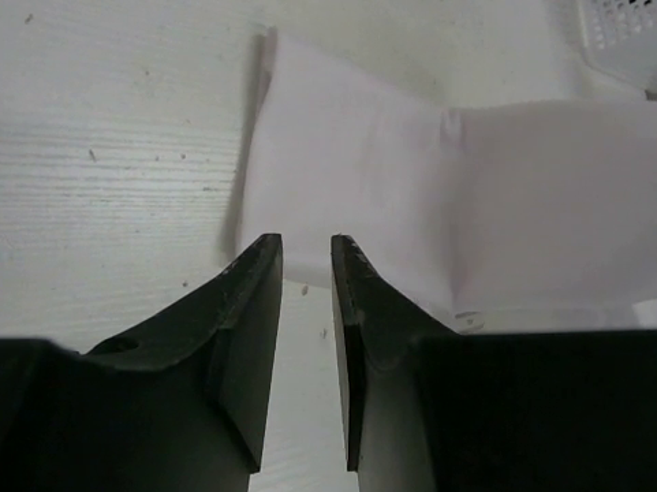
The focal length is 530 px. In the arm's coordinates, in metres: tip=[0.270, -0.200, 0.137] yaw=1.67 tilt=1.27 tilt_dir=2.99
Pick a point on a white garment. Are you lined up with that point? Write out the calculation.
White garment: pixel (559, 204)
Where the gripper would land if lowered straight down: (139, 286)
Error right in the picture: about 0.202 m
Error up in the picture: about 0.052 m
Picture right, in the arm's axes = (cos(yaw), sin(yaw)) = (cos(1.67), sin(1.67)) = (-0.099, 0.995)
Picture up, in the arm's axes = (-sin(yaw), cos(yaw)) = (-0.995, -0.099)
Move = error right * picture right + error up * picture up = 0.202 * (-0.099, 0.995) + 0.052 * (-0.995, -0.099) = (-0.072, 0.196) m
Goal = tip + move = (0.270, -0.200) + (-0.072, 0.196) = (0.198, -0.004) m
Length of the move = sqrt((-0.072)^2 + 0.196^2) = 0.209 m
Lined up (within 0.02 m)? 0.209 >= 0.02, so no
